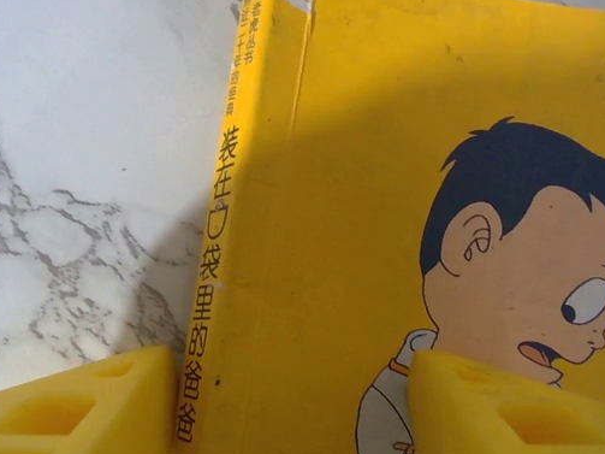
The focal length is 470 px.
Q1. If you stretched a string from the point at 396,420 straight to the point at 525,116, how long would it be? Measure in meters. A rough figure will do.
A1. 0.07 m

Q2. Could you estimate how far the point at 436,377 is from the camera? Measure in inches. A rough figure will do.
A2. 3 in

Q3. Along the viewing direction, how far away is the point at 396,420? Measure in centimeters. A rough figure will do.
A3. 10 cm

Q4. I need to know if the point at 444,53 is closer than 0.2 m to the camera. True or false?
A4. True

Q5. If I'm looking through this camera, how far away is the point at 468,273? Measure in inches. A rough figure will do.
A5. 4 in

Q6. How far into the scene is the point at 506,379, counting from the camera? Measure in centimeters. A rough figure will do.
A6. 8 cm

